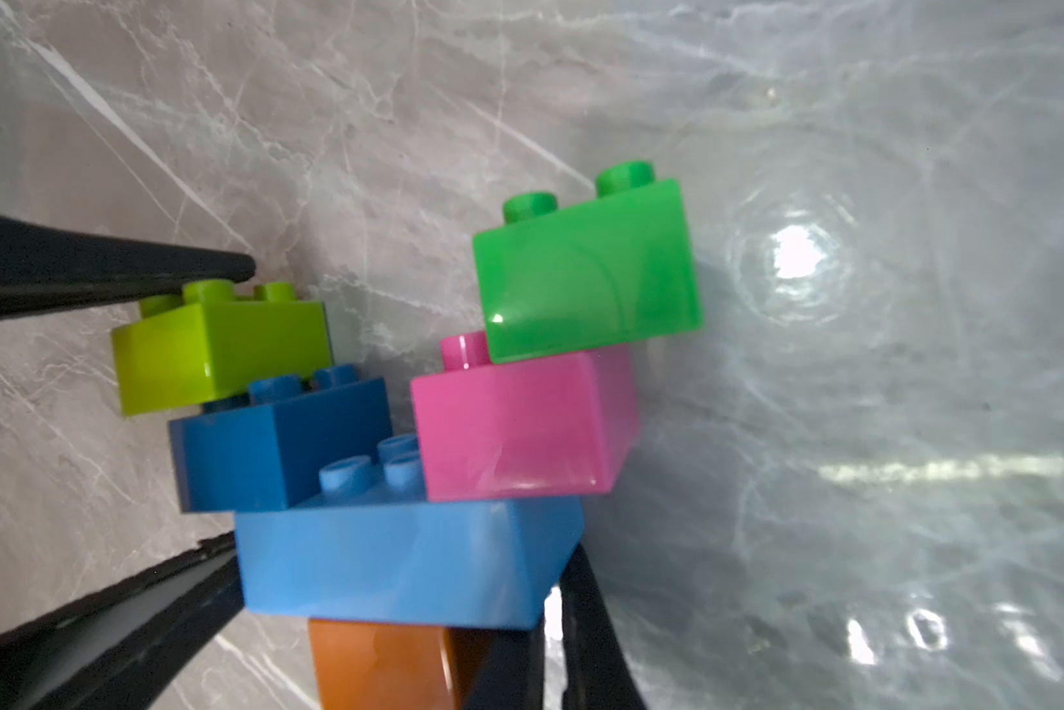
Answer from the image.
If we want the lime green brick near column 211, row 339 and the pink brick near column 531, row 426 less likely to touch, which way should the lime green brick near column 211, row 339 be nudged sideways in the picture, right or left? Format: JSON -> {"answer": "left"}
Would pushing the lime green brick near column 211, row 339 to the right, as seen from the camera, move it toward the pink brick near column 531, row 426? Format: JSON -> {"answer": "yes"}
